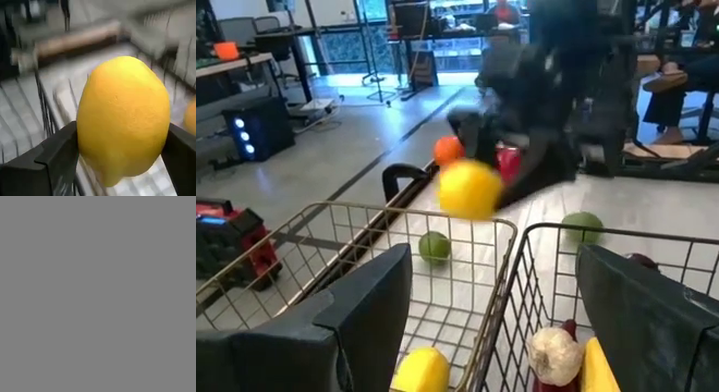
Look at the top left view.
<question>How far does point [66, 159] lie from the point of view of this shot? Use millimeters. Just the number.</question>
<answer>79</answer>
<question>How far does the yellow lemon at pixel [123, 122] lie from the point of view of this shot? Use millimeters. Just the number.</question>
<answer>79</answer>
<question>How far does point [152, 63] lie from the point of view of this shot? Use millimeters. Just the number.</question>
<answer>506</answer>
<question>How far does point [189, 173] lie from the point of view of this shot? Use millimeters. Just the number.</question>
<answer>71</answer>
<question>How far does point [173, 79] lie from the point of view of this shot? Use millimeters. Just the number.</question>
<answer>449</answer>
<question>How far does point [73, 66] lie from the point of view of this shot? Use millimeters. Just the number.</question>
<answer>554</answer>
